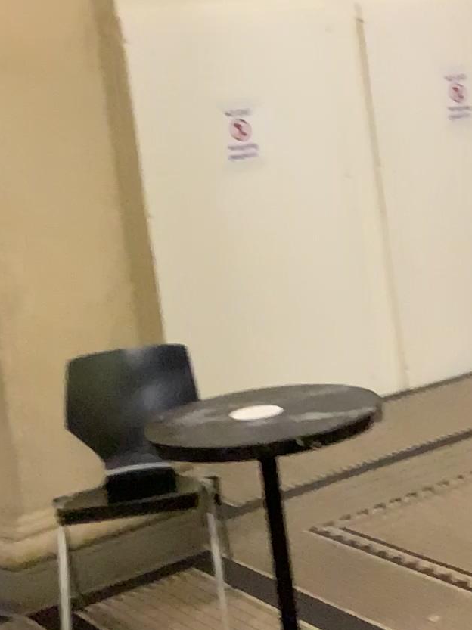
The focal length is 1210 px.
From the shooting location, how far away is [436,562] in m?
4.02

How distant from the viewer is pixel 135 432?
3983 millimetres

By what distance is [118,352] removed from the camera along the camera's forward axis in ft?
13.8

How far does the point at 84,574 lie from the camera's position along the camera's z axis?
424 cm

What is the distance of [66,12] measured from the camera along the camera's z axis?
419 centimetres

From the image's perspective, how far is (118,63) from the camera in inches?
177

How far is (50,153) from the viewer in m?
4.19

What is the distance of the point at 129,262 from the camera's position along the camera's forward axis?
4.42 meters
